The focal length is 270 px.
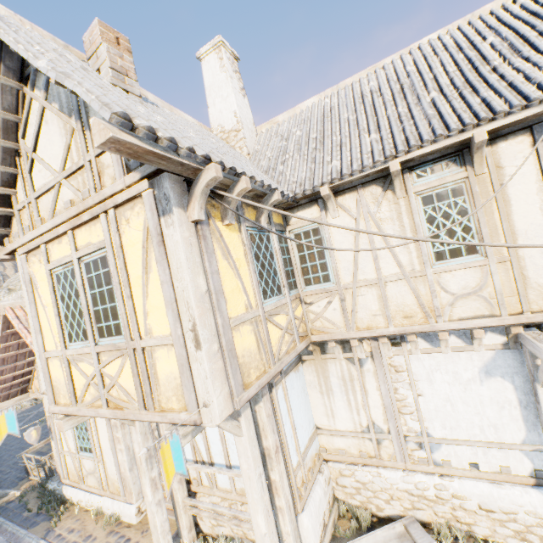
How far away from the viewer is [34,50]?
2863 millimetres

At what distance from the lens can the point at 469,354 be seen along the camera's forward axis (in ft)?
16.6

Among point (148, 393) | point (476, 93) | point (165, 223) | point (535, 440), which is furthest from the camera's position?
point (535, 440)

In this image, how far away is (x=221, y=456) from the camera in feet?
19.6

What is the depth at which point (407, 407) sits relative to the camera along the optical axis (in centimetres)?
561

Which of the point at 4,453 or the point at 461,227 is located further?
the point at 4,453

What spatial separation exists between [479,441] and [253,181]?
245 inches

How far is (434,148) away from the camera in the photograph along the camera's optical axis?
167 inches

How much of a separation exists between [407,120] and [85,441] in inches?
461

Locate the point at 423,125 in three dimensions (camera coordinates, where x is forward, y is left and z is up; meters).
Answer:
(4.55, -2.55, 2.44)

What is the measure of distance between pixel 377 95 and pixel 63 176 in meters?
6.21

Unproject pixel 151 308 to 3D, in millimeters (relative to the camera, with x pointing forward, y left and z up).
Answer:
(3484, 1541, -474)

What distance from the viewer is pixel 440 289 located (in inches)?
184

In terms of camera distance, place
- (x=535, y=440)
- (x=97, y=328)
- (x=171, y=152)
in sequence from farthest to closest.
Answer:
(x=535, y=440)
(x=97, y=328)
(x=171, y=152)

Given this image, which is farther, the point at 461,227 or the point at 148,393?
the point at 461,227

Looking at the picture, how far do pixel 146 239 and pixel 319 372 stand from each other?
4942mm

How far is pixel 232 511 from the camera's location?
18.1 ft

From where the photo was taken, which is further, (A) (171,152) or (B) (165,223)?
(B) (165,223)

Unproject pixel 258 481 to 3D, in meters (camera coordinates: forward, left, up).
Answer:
(4.33, 0.21, -3.35)

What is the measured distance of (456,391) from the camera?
5.19 m

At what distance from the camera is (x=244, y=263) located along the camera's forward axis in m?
4.23

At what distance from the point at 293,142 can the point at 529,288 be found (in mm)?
5472

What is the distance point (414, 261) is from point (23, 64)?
7.10 meters
